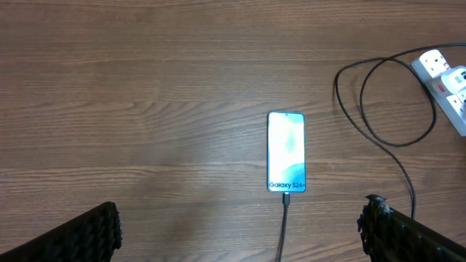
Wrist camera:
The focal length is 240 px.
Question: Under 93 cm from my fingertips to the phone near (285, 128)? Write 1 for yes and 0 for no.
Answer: 1

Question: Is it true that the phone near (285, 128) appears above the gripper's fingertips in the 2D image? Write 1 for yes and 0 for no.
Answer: 1

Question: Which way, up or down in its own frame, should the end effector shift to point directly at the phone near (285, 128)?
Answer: down

